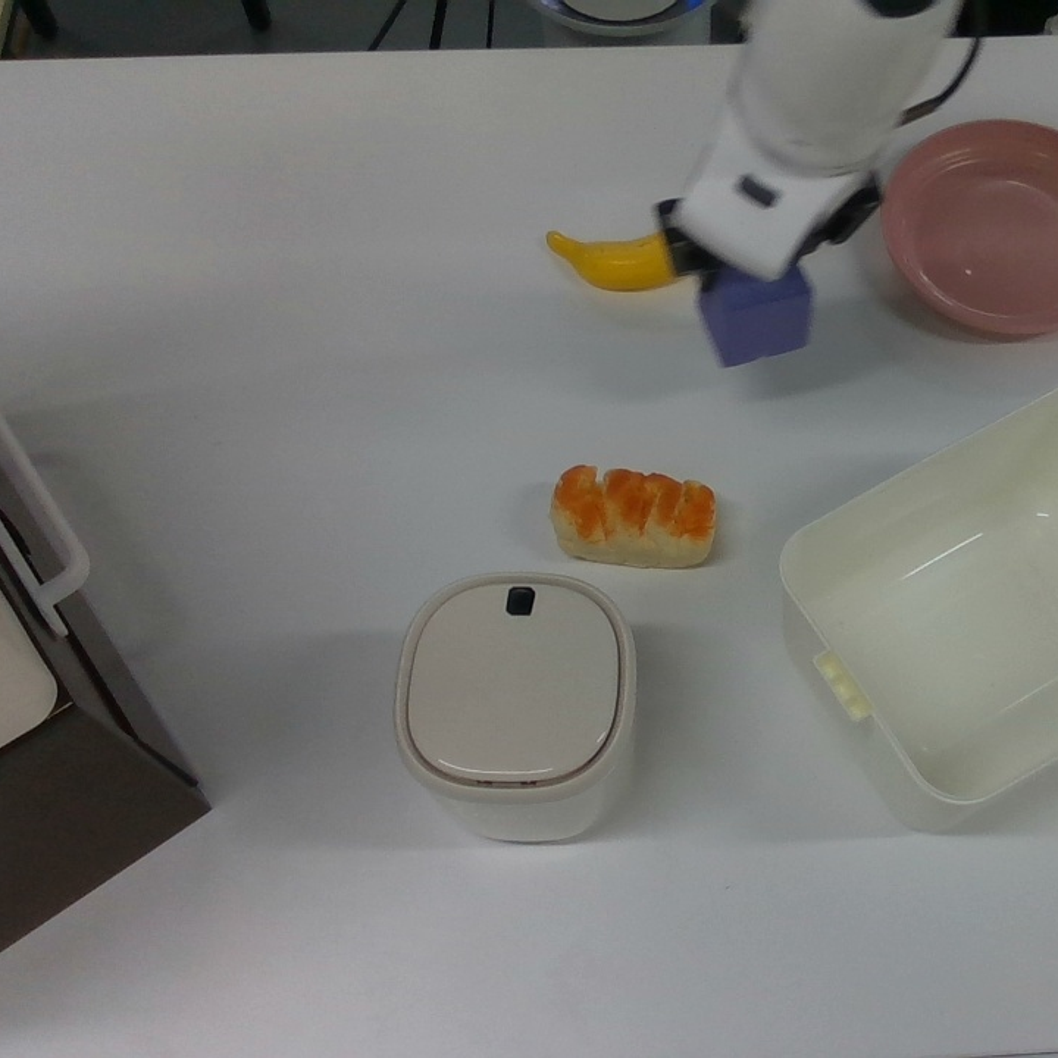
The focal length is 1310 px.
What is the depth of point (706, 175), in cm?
66.7
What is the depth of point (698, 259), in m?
0.83
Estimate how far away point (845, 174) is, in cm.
66.5
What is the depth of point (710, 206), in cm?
66.6
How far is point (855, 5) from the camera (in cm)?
54.2
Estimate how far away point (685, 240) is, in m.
0.78
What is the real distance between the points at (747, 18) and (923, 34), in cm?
10.9
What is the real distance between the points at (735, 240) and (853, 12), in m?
0.15
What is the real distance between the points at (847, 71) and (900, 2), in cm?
3.9
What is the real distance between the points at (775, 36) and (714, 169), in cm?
9.2
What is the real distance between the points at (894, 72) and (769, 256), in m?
0.12
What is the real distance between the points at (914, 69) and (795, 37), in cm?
5.4
